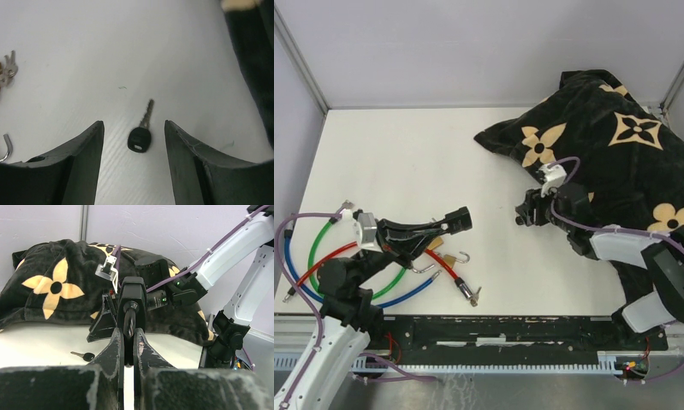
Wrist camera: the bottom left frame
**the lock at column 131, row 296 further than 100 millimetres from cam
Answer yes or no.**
Yes

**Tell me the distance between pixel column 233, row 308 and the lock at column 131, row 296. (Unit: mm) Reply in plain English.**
The distance separating pixel column 233, row 308 and the lock at column 131, row 296 is roughly 423 millimetres.

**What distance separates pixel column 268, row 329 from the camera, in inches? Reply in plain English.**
Measured from the camera, pixel column 268, row 329 is 30.8 inches away.

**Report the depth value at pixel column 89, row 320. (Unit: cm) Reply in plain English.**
The camera sees pixel column 89, row 320 at a depth of 56.3 centimetres.

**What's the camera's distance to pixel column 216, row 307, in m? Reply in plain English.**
Pixel column 216, row 307 sits 0.837 metres from the camera.

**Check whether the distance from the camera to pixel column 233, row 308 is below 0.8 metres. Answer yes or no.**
Yes

